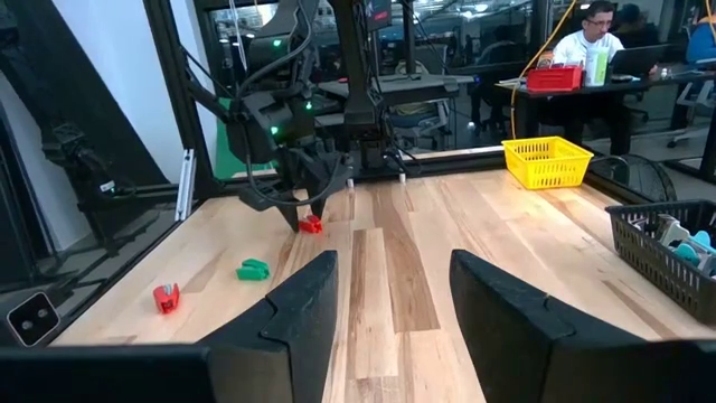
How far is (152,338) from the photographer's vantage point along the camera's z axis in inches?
14.42

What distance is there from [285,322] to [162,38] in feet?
2.303

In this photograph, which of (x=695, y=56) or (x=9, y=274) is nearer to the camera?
(x=9, y=274)

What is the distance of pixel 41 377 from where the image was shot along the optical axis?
37 millimetres

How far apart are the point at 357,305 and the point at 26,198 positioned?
296.6cm

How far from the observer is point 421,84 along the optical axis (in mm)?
1362

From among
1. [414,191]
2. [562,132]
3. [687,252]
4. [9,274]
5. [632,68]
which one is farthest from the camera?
[562,132]

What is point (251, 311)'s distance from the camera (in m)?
0.069

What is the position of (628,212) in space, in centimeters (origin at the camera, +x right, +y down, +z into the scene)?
(29.8, 1.1, 41.0)

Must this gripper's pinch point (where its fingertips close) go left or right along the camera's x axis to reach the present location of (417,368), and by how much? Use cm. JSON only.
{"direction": "right", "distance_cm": 3.3}

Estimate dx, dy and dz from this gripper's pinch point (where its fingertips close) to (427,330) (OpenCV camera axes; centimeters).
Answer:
(4.8, 10.1, 23.1)

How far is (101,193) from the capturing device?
76.7 cm

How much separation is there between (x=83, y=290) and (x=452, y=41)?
3.618 m

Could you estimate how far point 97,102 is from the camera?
7.121ft

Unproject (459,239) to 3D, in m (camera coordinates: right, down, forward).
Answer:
(0.128, 0.049, 0.497)

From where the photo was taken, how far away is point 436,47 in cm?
346.5

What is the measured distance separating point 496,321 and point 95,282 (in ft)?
1.799

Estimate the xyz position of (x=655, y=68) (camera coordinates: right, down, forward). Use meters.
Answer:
(1.967, -0.909, 2.449)

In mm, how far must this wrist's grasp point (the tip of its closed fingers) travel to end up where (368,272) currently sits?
340

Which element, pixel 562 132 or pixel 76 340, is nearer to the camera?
pixel 76 340

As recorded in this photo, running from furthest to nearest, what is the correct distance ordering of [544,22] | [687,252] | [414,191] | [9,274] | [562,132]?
[544,22] > [562,132] > [9,274] > [414,191] > [687,252]

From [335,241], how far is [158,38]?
0.459 metres

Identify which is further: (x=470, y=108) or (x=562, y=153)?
(x=470, y=108)

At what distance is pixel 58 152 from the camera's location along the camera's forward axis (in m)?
0.716

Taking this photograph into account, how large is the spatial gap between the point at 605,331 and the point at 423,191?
24.34 inches

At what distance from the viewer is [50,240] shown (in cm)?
251.4

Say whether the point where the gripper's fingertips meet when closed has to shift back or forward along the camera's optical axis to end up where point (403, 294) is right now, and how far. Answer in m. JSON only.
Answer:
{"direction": "forward", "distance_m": 0.284}
